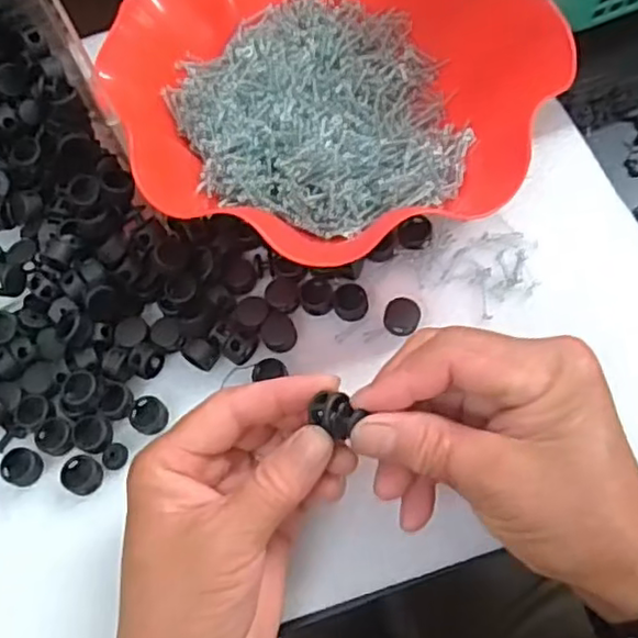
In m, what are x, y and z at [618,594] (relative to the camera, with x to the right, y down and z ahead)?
(0.100, 0.091, 0.234)

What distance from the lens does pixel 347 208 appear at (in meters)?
0.347

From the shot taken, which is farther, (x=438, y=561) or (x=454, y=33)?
(x=454, y=33)

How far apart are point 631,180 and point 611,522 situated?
216 mm

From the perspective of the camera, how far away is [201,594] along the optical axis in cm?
23.6

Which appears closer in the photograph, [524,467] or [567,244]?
[524,467]

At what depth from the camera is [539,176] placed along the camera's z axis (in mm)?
364

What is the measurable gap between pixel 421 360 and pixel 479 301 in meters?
0.105

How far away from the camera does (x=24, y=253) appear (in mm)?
360

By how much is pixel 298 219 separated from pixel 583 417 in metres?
0.170

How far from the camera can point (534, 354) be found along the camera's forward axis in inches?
9.26

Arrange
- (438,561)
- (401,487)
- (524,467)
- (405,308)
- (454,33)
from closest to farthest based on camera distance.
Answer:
(524,467), (401,487), (438,561), (405,308), (454,33)

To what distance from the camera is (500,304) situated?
1.107 ft

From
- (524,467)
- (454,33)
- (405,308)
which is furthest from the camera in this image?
(454,33)

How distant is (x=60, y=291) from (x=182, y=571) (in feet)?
0.552

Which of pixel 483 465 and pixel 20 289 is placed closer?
pixel 483 465

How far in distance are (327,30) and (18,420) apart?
27.2cm

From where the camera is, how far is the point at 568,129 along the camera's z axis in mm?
381

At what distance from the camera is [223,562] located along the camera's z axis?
24.1cm

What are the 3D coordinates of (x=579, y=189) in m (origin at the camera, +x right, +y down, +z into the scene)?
(0.136, -0.068, 0.362)

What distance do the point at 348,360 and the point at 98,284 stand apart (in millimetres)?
129

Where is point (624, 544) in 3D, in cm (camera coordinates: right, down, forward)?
(9.8, 7.2, 22.6)

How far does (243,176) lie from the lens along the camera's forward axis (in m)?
0.353
